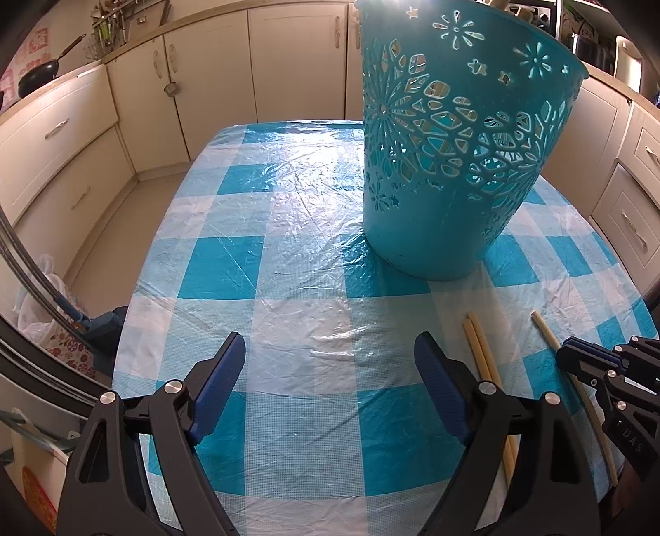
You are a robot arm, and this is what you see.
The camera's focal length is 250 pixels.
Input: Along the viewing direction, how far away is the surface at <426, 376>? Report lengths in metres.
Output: 0.097 m.
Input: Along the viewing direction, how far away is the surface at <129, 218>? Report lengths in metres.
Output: 0.887 m.
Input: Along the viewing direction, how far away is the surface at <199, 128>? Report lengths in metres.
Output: 0.904 m.
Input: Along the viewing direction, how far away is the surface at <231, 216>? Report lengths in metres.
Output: 0.198 m.
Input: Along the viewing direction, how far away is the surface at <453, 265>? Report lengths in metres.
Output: 0.146 m.
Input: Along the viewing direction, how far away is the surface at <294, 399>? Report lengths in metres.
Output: 0.112 m.
